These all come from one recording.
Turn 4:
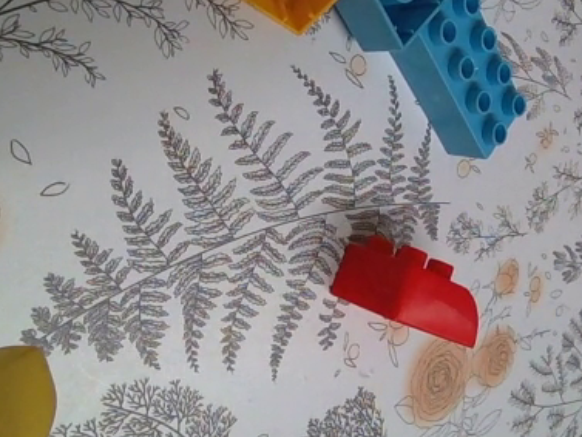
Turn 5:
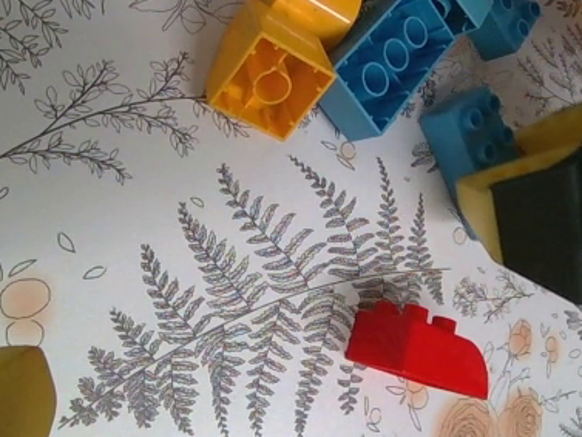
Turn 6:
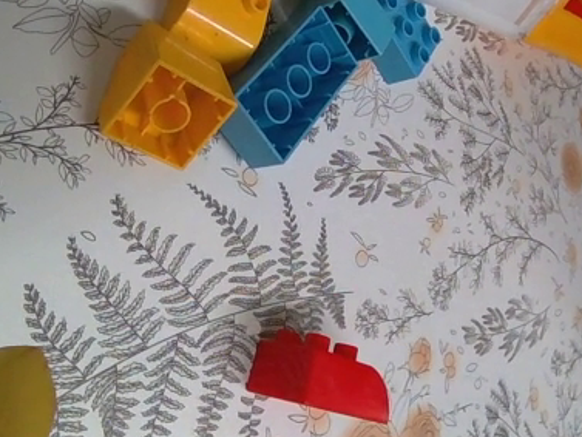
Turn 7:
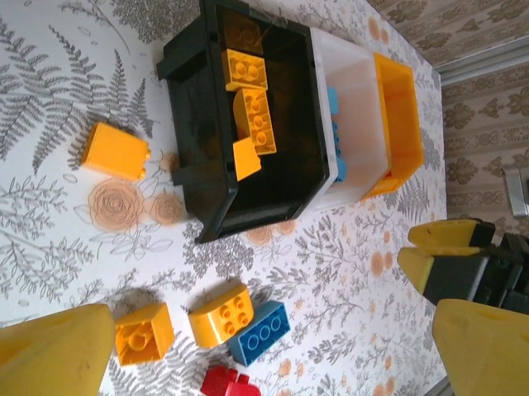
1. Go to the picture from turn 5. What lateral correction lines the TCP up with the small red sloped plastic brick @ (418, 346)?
2.6 centimeters to the right
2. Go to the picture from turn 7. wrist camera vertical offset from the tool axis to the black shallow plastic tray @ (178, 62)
5.9 centimeters up
